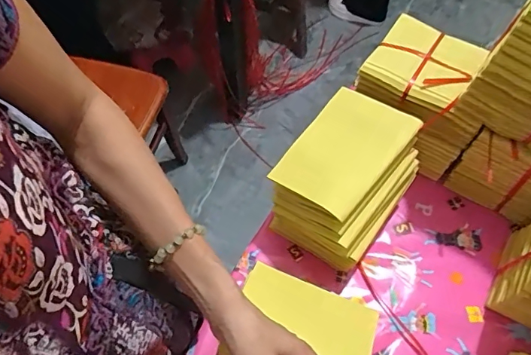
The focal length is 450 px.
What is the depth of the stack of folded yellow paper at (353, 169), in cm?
57.4
